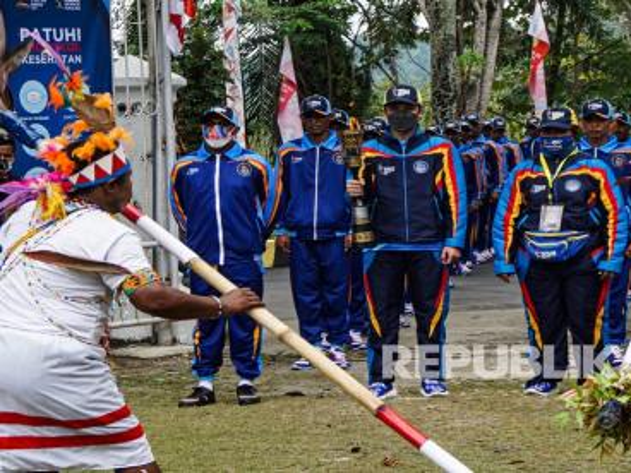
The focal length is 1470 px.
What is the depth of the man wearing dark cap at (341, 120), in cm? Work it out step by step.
Endpoints: (340, 109), (340, 133)
Physical span ≈ 22.8 cm
Apparent span = 133 − 109 = 24 px
Depth = focal length × physical span / apparent span = 1470 × 22.8 / 24 = 1396.5 cm
